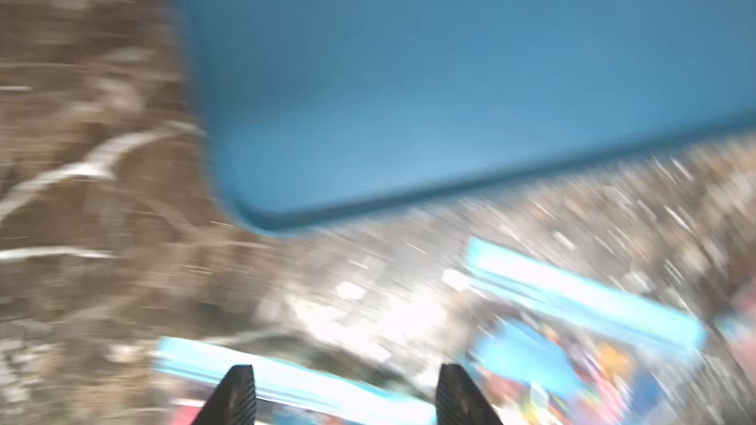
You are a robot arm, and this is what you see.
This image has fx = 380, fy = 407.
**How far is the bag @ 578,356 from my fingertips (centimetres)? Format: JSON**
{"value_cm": 20.4}

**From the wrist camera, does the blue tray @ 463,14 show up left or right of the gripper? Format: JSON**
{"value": "right"}

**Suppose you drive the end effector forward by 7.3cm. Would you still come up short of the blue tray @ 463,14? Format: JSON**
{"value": true}

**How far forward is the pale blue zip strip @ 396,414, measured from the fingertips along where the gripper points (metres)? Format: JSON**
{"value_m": 0.080}

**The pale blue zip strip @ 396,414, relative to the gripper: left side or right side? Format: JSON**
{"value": "right"}

